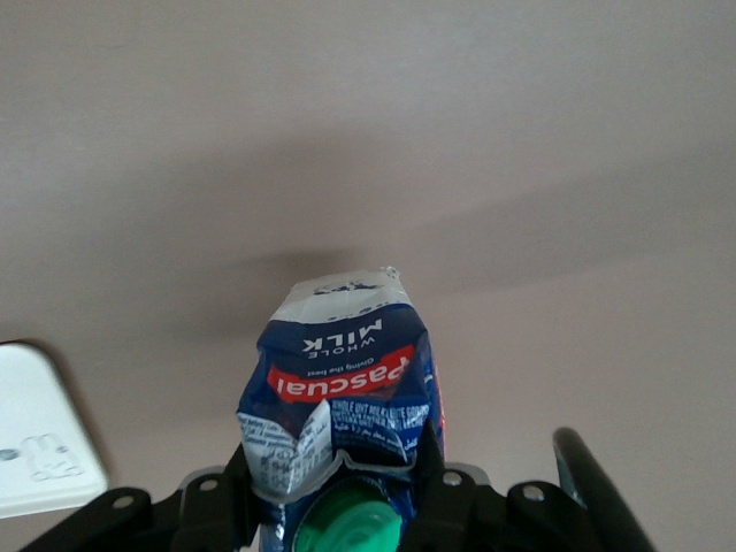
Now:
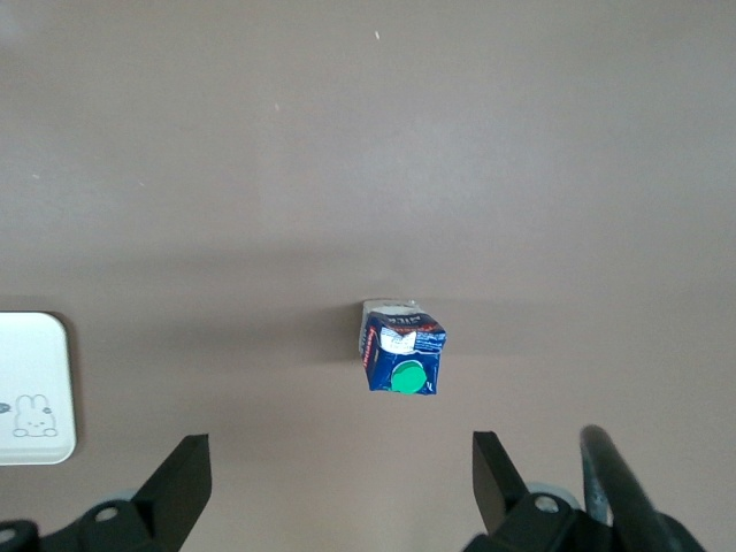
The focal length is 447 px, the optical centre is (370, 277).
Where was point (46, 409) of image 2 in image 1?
[61, 448]
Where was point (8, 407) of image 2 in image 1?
[17, 452]
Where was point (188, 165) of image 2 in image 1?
[133, 103]
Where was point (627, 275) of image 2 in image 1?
out of view
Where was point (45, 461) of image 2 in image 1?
[79, 502]
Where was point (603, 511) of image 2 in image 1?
on the gripper
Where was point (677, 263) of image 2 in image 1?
out of view
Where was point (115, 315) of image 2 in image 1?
[103, 329]
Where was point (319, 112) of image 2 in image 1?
out of view
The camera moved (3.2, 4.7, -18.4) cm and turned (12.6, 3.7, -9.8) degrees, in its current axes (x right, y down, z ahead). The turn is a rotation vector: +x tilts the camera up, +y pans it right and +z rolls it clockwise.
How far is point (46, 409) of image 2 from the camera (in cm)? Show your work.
Match in image 1: (61, 448)
Lens distortion: small
With the camera's turn undone = (61, 448) rotated by (-12.6, -3.7, 9.8) degrees = (-59, 516)
Parallax in y = 516 - 409 = 107 px
Pixels from centre = 516 - 277 = 239 px
Depth = (focal length · move down - pixels from centre · move ahead) / parallax = (447 · 4.7 - 239 · (-18.4)) / 107 = (2100.9 - (-4397.6)) / 107 = 6498.5 / 107 = 60.7 cm
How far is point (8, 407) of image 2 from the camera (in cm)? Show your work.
Match in image 1: (17, 452)
Lens distortion: small
With the camera's turn undone = (17, 452) rotated by (-12.6, -3.7, 9.8) degrees = (-114, 513)
Parallax in x = -114 - 8 = -122 px
Pixels from centre = -114 - 370 = -484 px
Depth = (focal length · move right - pixels from centre · move ahead) / parallax = (447 · 3.2 - (-484) · (-18.4)) / (-122) = (1430.4 - 8905.6) / (-122) = -7475.2 / (-122) = 61.3 cm
